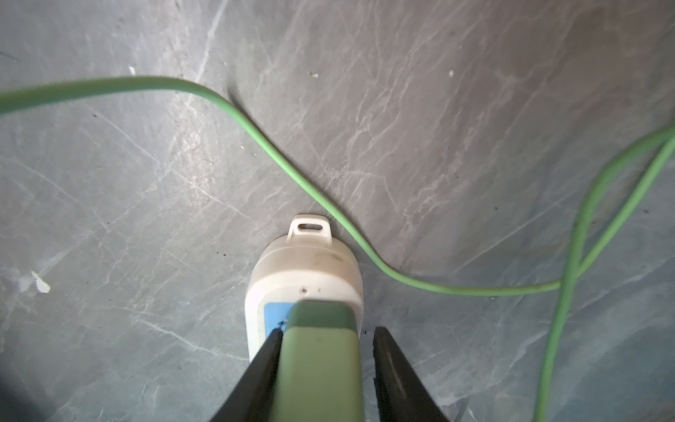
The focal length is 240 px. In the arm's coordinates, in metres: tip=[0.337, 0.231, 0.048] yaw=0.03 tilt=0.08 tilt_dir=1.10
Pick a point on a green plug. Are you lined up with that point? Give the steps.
Green plug: at (319, 364)
Going straight down, the gripper lands at: (329, 278)
Gap right in the image ≈ -0.005 m
Gap up in the image ≈ 0.013 m, ignoring height (the point only appears below the landing spot because of the viewpoint)
Image right, in the arm's axes = (cos(yaw), sin(yaw)) = (cos(0.03), sin(0.03)) = (1.000, 0.030)
Image up, in the arm's axes = (-sin(yaw), cos(yaw)) = (-0.030, 1.000)
Move = gap right × image right + gap up × image up = -0.005 × (1.000, 0.030) + 0.013 × (-0.030, 1.000) = (-0.005, 0.013) m
New position = tip + move = (0.337, 0.231) + (-0.005, 0.013) = (0.332, 0.244) m
Length of the move = √((-0.005)² + 0.013²) = 0.014 m
Lined up (within 0.02 m)? 0.014 < 0.02, so yes
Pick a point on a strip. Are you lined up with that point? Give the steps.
Strip: at (303, 269)
Going straight down, the gripper lands at: (329, 278)
Gap right in the image ≈ -0.011 m
Gap up in the image ≈ 0.025 m
Image right, in the arm's axes = (cos(yaw), sin(yaw)) = (cos(0.03), sin(0.03)) = (1.000, 0.030)
Image up, in the arm's axes = (-sin(yaw), cos(yaw)) = (-0.030, 1.000)
Move = gap right × image right + gap up × image up = -0.011 × (1.000, 0.030) + 0.025 × (-0.030, 1.000) = (-0.012, 0.025) m
New position = tip + move = (0.337, 0.231) + (-0.012, 0.025) = (0.325, 0.256) m
Length of the move = √((-0.012)² + 0.025²) = 0.028 m
Lined up (within 0.02 m)? 0.028 ≥ 0.02, so no
